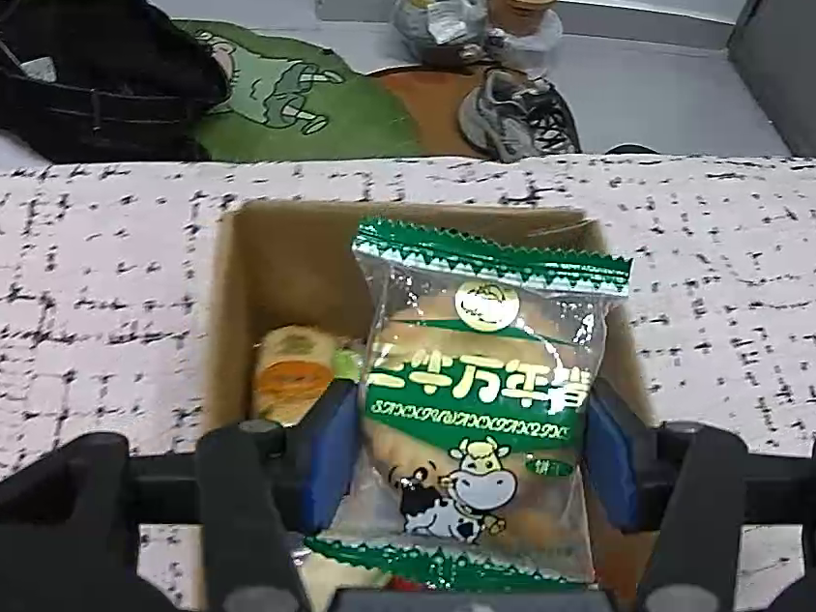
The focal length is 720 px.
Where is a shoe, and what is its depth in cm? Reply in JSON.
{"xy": [510, 116], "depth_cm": 108.6}
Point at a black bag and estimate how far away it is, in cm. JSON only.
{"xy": [81, 68], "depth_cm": 84.7}
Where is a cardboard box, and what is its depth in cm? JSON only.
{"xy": [285, 264], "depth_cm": 30.3}
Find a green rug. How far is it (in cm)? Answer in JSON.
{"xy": [296, 102], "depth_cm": 117.0}
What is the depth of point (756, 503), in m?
0.091
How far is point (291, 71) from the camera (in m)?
1.225
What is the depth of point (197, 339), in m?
0.338
